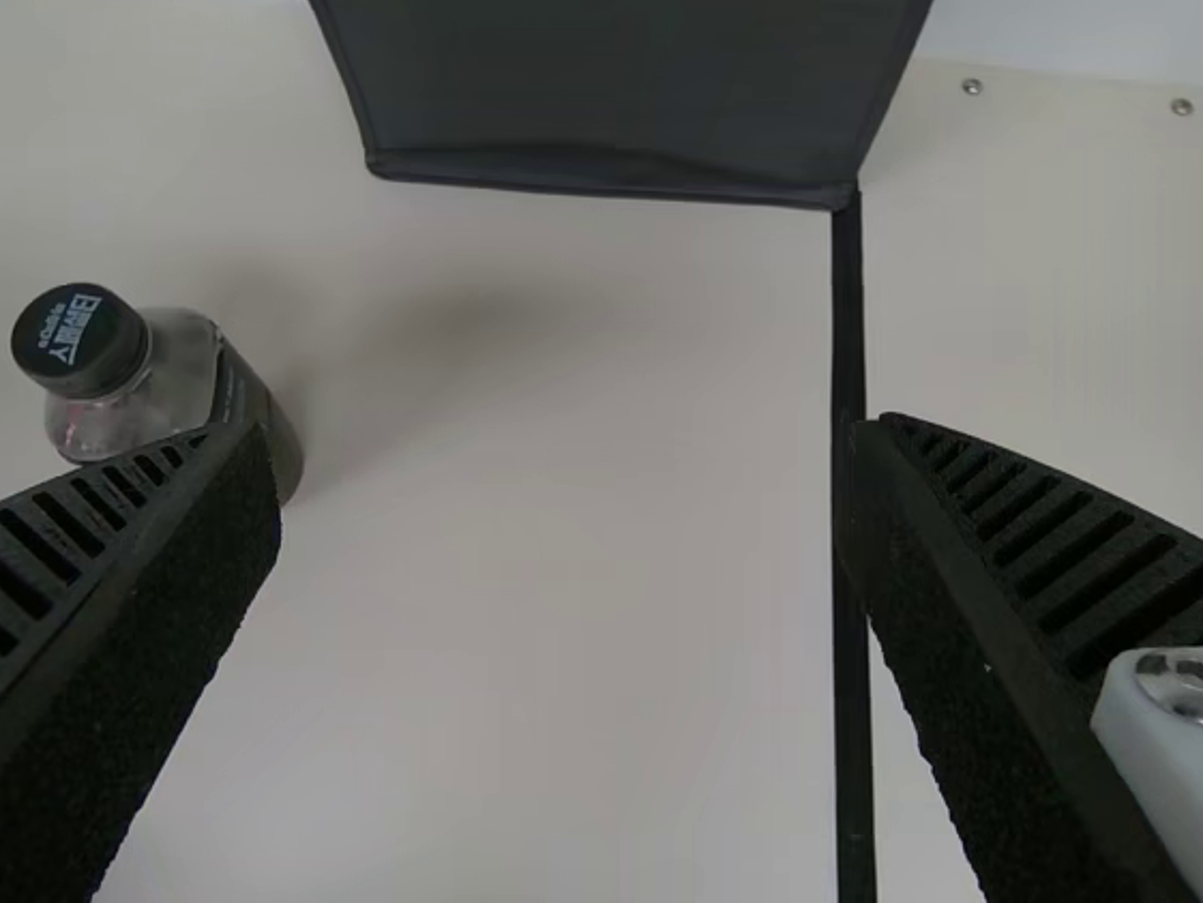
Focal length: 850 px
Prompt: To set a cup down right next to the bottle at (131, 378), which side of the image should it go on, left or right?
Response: left

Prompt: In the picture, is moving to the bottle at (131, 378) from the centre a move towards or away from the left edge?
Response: towards

